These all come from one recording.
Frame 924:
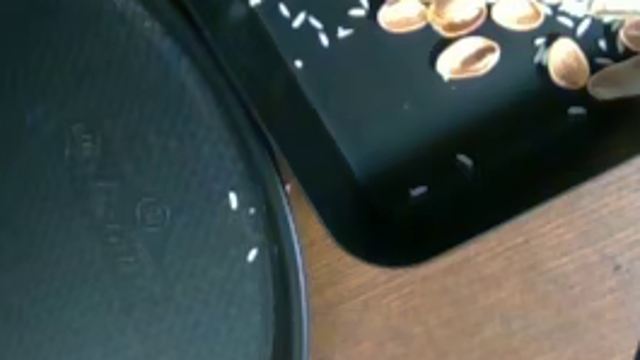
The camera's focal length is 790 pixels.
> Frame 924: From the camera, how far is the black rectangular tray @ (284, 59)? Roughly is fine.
295 mm.
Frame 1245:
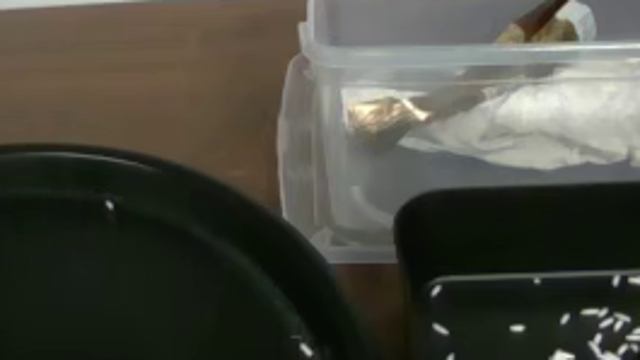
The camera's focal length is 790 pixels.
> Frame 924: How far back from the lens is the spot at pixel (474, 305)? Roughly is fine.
317 mm.
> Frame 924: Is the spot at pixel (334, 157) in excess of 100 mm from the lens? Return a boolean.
True
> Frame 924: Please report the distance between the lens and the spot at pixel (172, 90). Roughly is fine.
303 mm.
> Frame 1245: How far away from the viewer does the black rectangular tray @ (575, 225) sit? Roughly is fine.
340 mm.
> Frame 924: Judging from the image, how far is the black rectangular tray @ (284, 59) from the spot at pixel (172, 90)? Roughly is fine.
46 mm.
